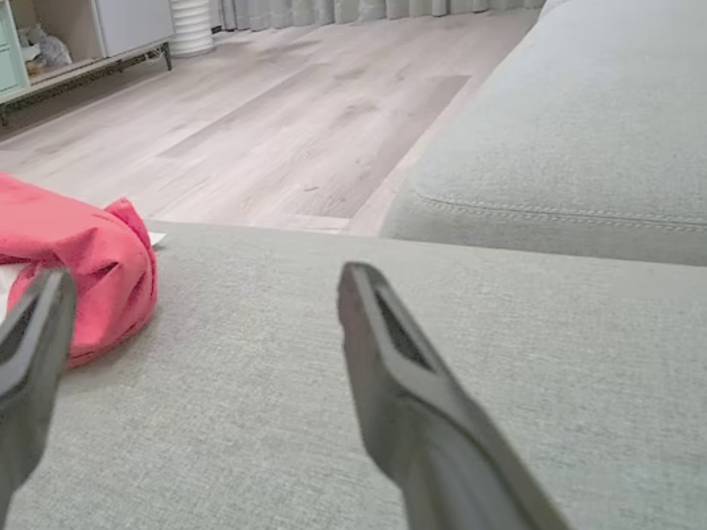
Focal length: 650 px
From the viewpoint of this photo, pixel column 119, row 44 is 259.7cm away.
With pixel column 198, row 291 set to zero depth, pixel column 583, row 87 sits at 39.4cm.
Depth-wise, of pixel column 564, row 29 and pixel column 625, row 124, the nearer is pixel column 625, row 124.
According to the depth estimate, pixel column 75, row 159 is 188.1cm from the camera.
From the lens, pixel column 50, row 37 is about 246.7cm away.
